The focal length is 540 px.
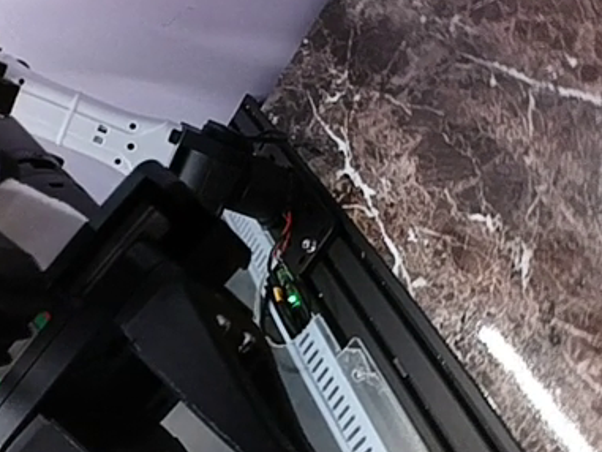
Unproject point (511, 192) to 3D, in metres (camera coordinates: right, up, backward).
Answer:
(0.150, 0.026, -0.369)

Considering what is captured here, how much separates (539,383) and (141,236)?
27.5 centimetres

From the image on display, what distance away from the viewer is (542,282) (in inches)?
13.01

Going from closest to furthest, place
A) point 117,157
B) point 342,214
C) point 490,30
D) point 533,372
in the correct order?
point 533,372 → point 490,30 → point 117,157 → point 342,214

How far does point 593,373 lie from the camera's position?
0.932 feet

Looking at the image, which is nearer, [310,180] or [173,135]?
[173,135]

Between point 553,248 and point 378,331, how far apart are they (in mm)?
163

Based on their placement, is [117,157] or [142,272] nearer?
[142,272]

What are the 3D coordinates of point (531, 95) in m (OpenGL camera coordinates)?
(0.173, 0.099, -0.376)

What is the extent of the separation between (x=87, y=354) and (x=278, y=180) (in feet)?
1.414

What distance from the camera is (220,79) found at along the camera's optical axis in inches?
27.18

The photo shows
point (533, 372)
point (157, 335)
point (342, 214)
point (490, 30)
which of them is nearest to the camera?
point (157, 335)

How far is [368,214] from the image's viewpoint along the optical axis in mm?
479

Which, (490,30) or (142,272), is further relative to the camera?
(490,30)

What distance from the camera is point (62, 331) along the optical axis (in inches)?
4.92

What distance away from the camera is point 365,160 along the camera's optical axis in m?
0.503

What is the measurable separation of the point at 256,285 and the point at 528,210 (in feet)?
1.029

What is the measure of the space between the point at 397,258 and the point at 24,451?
357 millimetres

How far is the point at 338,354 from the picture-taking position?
45.2 cm

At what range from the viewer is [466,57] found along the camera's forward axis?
1.436 feet

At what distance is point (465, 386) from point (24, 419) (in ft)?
0.995

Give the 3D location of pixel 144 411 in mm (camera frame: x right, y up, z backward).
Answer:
(-45, -54, -147)

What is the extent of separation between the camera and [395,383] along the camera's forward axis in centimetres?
39.6
